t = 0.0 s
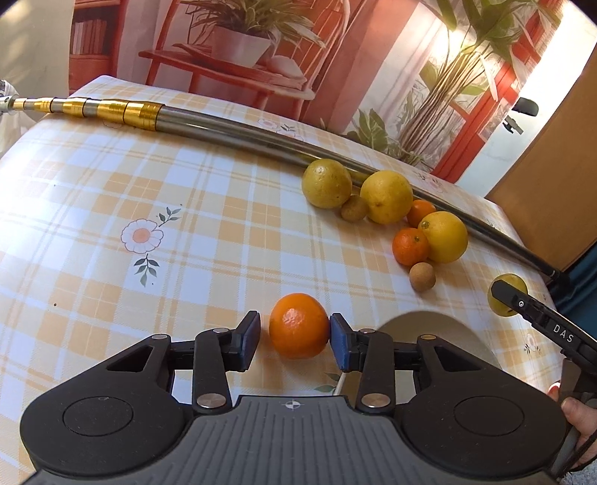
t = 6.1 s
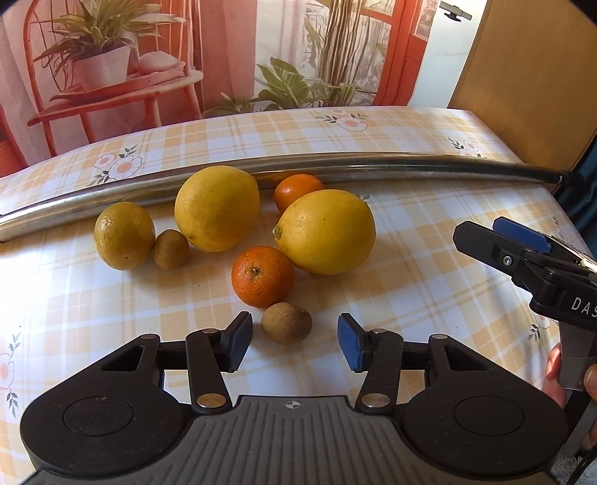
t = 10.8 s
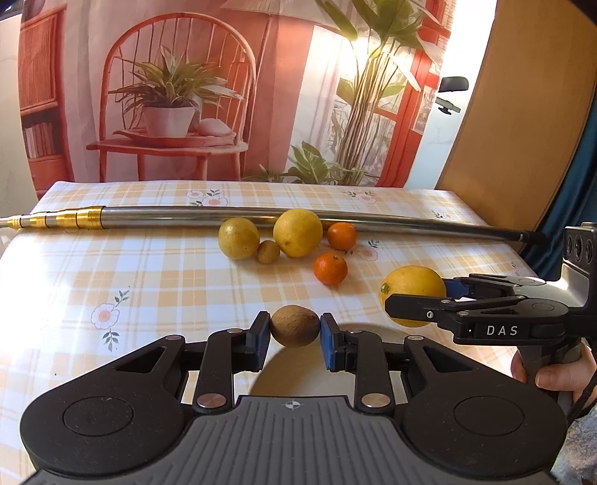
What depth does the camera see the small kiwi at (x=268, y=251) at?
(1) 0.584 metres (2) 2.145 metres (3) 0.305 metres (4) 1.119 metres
3
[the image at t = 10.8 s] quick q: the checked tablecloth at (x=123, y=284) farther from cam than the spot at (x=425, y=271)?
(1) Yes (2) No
1
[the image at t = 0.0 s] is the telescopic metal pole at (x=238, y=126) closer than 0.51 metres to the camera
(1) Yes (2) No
1
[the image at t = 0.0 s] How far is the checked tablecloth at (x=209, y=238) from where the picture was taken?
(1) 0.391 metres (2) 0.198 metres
2
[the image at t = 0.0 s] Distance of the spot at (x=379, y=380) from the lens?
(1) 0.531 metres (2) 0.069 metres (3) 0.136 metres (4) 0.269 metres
2
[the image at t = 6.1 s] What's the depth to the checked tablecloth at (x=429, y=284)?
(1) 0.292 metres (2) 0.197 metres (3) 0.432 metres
2
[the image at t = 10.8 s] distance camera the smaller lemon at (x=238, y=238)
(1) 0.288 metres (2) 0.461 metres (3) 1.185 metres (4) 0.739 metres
1
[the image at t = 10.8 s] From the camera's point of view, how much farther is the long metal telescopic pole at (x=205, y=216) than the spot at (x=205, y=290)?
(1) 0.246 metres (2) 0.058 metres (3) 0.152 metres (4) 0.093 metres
2
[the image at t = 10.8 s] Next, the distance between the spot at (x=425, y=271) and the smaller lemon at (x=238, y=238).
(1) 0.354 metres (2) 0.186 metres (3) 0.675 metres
2
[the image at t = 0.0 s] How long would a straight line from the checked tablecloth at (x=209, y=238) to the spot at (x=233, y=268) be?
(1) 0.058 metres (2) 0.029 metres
2
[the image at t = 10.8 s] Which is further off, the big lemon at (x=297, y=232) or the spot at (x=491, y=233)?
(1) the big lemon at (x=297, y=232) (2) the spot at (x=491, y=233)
2
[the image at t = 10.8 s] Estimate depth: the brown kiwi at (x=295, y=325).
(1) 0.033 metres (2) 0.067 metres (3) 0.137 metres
3
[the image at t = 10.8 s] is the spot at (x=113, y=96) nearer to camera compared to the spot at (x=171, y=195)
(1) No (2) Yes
1
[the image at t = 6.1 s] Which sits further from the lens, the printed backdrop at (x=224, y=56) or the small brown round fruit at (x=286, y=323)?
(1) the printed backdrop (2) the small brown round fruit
1
